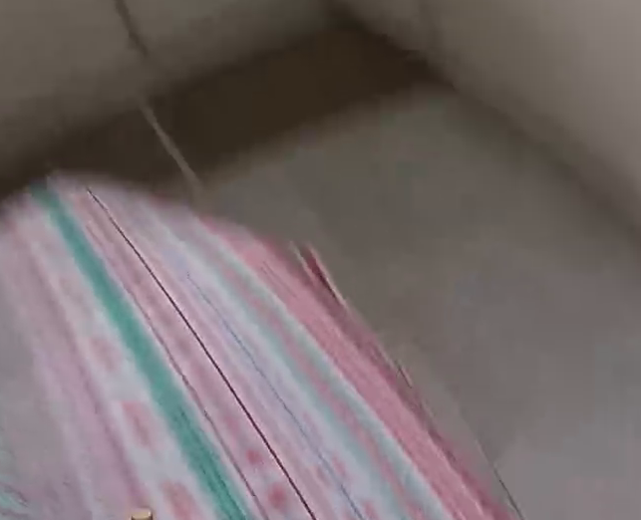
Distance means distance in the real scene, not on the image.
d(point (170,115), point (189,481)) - 93.3 cm
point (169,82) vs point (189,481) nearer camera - point (189,481)
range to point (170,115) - 113.8 cm
